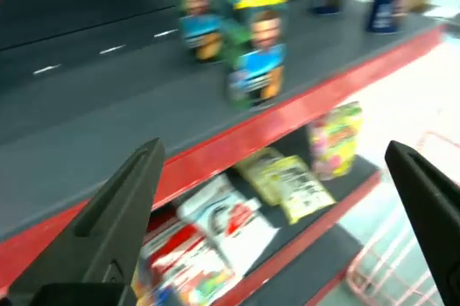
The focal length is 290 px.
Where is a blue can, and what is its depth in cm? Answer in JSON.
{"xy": [385, 17], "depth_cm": 49.1}
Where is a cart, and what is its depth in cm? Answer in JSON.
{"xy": [389, 279], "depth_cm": 107.9}
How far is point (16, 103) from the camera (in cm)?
41.0
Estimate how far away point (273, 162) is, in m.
0.845
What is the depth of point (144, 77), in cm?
44.6
